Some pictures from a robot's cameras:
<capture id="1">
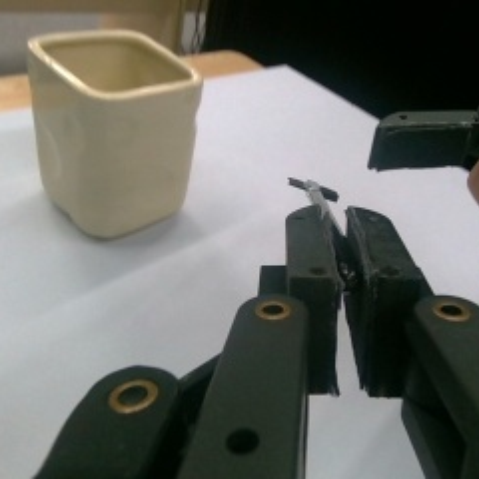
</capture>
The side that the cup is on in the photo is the left.
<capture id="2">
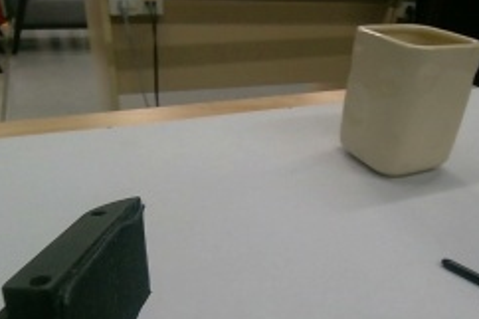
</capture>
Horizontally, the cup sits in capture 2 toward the right.
